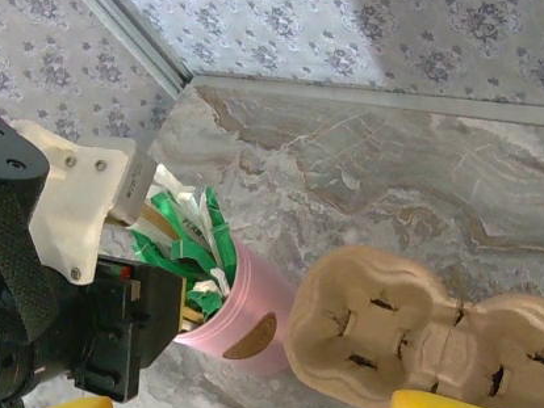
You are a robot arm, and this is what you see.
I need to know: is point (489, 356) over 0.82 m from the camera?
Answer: no
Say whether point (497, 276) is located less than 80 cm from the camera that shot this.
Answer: yes
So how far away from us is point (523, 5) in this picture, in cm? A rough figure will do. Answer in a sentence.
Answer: Along the camera's viewing axis, point (523, 5) is 45 cm out.
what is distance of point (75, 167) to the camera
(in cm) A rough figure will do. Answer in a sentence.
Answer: The range from the camera to point (75, 167) is 26 cm.
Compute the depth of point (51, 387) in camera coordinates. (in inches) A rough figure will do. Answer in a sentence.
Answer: From the lens, point (51, 387) is about 25 in away.
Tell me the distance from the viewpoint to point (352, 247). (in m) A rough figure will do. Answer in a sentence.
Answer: From the lens, point (352, 247) is about 0.37 m away.
